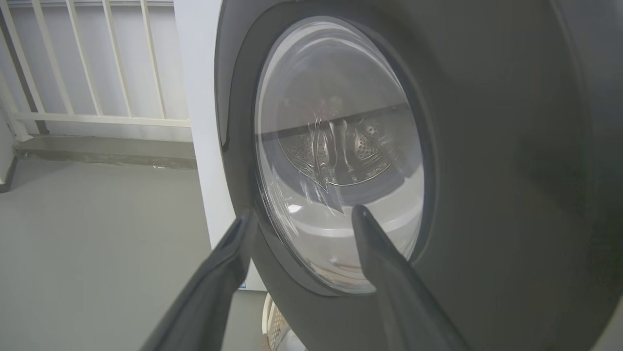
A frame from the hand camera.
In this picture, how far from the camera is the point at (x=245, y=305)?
59.6 cm.

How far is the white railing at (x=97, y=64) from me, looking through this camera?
104.7 cm.

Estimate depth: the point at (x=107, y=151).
118.2 cm.

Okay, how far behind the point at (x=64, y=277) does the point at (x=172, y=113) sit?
54.0 cm.

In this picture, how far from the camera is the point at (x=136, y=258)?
70.6 cm.

